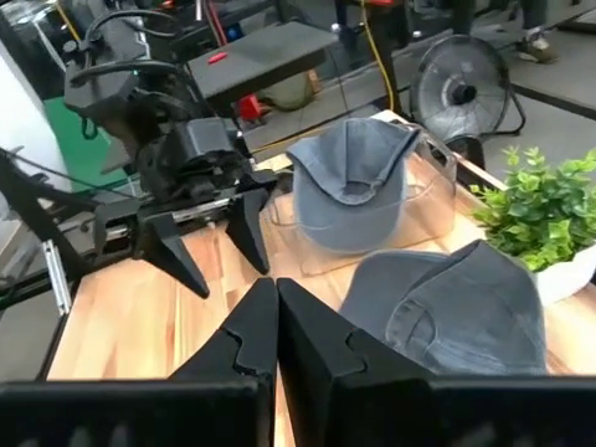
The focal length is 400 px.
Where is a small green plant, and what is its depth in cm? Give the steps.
Position in the image: (545, 217)
Opposite edges: (550, 167), (550, 265)
Apparent span = 265 − 167 = 98 px
Physical span ≈ 9.0 cm
Depth = focal length × physical span / apparent span = 400 × 9.0 / 98 = 36.7 cm
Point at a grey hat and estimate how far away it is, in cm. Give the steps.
Position in the image: (451, 309)
Opposite edges: (340, 307), (541, 307)
Apparent span = 541 − 340 = 201 px
Physical span ≈ 21.1 cm
Depth = focal length × physical span / apparent span = 400 × 21.1 / 201 = 42.0 cm
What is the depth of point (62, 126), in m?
3.483
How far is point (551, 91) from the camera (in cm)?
230.1
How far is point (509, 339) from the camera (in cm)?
39.4
